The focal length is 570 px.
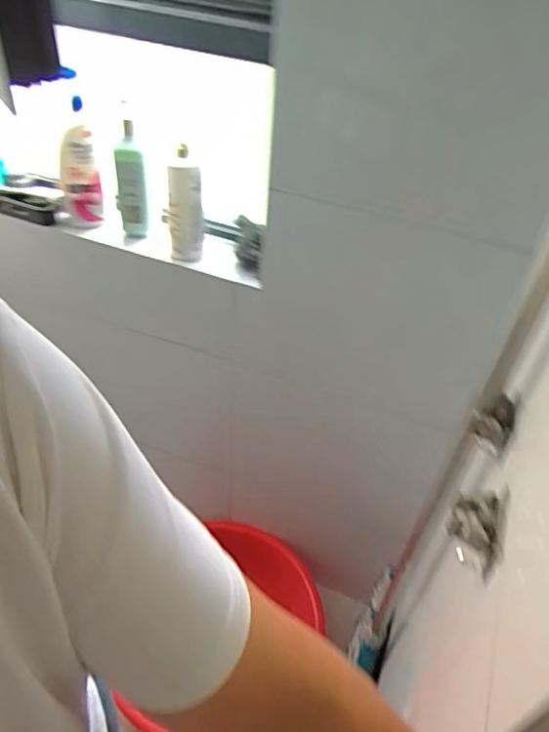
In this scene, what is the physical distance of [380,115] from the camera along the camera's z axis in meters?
1.180

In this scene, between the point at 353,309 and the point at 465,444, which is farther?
the point at 353,309

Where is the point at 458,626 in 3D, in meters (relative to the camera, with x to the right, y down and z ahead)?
(0.253, 0.357, 0.789)

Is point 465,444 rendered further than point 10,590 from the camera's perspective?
Yes

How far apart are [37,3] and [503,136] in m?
0.959

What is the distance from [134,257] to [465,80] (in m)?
0.699

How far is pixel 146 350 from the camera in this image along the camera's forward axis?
130.0cm

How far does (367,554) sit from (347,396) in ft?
1.512

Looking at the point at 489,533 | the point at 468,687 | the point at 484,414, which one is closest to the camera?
the point at 489,533

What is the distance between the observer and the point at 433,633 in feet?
2.727

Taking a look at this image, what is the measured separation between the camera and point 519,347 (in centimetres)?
57.9

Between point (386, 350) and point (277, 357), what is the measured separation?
0.746 feet

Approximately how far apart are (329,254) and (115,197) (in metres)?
0.525

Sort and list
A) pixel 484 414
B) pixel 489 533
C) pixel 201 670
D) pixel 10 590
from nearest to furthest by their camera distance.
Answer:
pixel 10 590, pixel 201 670, pixel 489 533, pixel 484 414

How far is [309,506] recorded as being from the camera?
4.772 ft

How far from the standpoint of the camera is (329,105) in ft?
3.960

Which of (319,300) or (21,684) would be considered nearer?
(21,684)

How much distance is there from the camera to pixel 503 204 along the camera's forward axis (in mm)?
1436

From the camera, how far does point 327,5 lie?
79.5 cm

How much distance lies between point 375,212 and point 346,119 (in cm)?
40.0

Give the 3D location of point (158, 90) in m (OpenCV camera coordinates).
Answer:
(-0.212, -0.506, 1.055)

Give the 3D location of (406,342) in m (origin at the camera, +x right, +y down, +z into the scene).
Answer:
(0.258, -0.047, 1.123)

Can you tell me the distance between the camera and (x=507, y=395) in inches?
24.27
